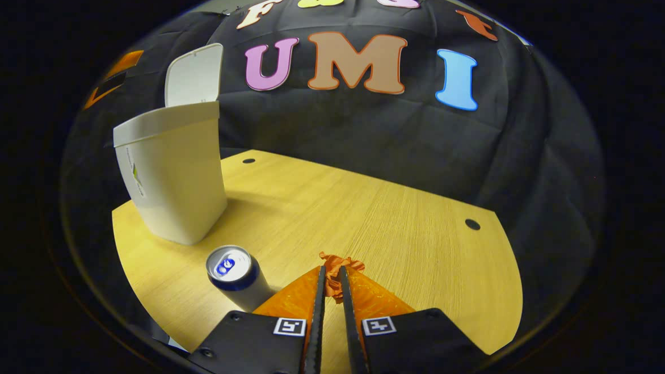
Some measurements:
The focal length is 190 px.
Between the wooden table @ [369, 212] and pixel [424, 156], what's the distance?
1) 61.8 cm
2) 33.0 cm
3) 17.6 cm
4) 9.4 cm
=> 2)
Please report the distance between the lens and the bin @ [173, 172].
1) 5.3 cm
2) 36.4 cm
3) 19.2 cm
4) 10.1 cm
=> 3)
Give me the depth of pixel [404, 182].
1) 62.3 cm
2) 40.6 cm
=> 1)
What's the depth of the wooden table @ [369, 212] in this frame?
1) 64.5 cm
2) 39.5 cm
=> 2)
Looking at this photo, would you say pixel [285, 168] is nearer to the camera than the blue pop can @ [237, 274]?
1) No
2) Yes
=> 1)
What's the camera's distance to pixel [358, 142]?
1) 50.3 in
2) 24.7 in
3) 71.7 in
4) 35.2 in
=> 2)
